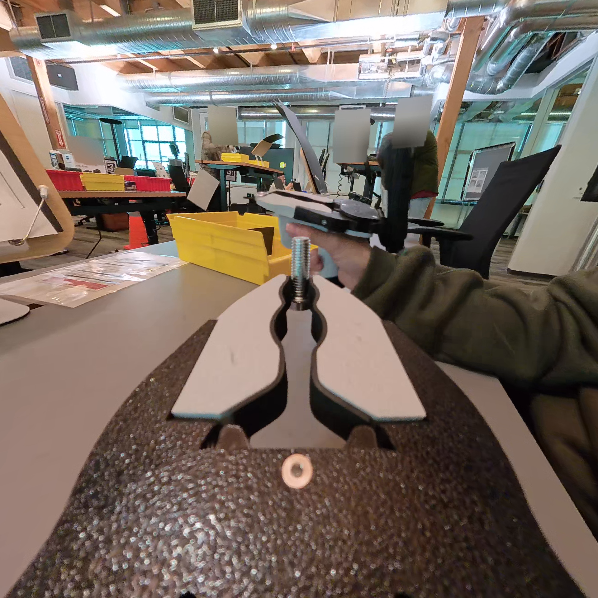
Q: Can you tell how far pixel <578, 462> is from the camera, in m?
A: 0.198 m
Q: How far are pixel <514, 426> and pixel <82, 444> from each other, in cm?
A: 33.9 cm
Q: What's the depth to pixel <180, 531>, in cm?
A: 4.2 cm
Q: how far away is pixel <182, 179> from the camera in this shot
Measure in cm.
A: 379.2 cm
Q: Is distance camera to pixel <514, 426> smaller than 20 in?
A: Yes
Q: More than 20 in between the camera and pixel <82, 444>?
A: No
